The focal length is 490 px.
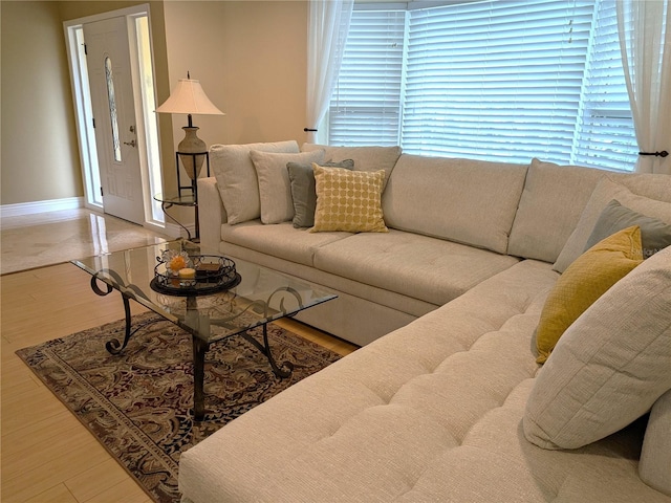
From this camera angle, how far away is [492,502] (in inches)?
35.8

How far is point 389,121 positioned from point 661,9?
1.88 meters

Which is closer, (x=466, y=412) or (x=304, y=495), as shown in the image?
(x=304, y=495)

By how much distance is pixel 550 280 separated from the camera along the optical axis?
2.17 m

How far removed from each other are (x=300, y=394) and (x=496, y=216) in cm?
171

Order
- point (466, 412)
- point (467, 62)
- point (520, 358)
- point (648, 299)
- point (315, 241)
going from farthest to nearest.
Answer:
point (467, 62), point (315, 241), point (520, 358), point (466, 412), point (648, 299)

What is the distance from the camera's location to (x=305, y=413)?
1.19 metres

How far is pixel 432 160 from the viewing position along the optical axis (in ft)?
9.61

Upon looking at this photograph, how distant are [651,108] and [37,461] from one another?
3192 millimetres

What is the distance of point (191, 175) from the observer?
3906mm

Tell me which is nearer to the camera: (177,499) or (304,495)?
(304,495)

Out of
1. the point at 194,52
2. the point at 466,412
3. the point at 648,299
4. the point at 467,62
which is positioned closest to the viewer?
the point at 648,299

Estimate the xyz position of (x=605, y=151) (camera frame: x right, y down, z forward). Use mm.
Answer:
(1612, -598, 2910)

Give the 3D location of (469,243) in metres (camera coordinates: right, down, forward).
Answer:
(0.74, -0.04, 2.69)

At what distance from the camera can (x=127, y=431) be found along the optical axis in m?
1.89

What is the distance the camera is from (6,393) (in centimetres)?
213

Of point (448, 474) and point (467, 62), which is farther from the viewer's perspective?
point (467, 62)

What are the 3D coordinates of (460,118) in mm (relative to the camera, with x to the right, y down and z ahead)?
(897, -949, 3488)

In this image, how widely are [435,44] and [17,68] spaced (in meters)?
4.24

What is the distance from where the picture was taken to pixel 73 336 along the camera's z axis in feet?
8.61

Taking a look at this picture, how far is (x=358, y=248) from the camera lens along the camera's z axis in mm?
2574

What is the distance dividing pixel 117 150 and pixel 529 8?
13.0 ft

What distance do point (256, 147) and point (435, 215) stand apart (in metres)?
1.27
